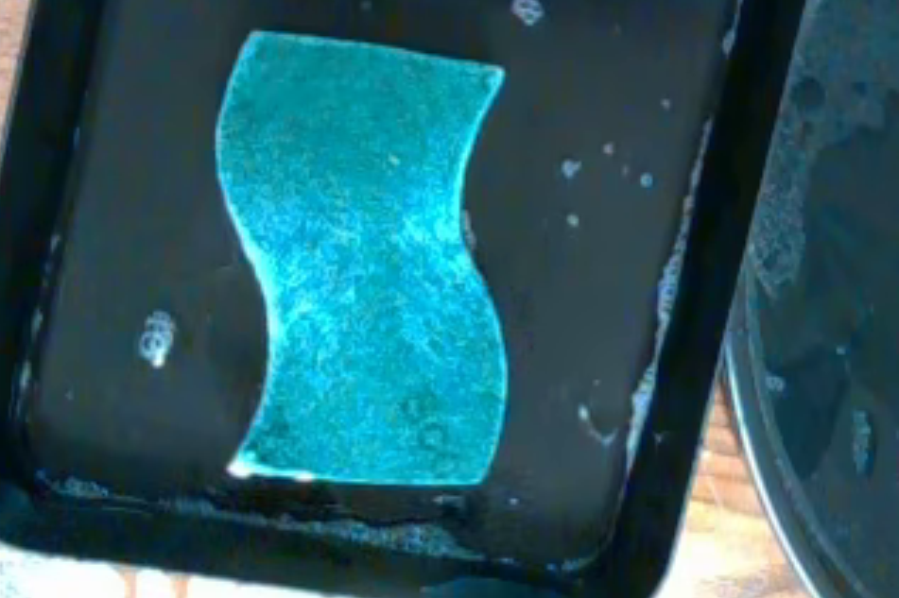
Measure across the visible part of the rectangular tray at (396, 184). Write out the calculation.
True size ≈ 19.8 cm
Endpoints: (13, 103), (737, 257)
Size in the image = √((737 - 13)² + (257 - 103)²) = 740 px
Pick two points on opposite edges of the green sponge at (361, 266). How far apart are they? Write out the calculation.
True size ≈ 12.6 cm
Endpoints: (359, 42), (363, 482)
Size in the image = √((363 - 359)² + (482 - 42)²) = 440 px
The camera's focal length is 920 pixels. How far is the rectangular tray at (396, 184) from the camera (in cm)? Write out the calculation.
Distance from the camera = focal length × true size / size in the image = 920 × 19.8 / 740 = 24.6 cm
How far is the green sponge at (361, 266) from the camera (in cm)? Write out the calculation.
Distance from the camera = focal length × true size / size in the image = 920 × 12.6 / 440 = 26.3 cm
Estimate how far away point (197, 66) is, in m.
0.250
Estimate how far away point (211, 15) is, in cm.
25.0
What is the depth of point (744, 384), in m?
0.287
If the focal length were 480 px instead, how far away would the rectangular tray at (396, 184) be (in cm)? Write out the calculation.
Distance from the camera = focal length × true size / size in the image = 480 × 19.8 / 740 = 12.8 cm
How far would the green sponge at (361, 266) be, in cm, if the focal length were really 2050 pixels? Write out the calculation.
Distance from the camera = focal length × true size / size in the image = 2050 × 12.6 / 440 = 58.7 cm
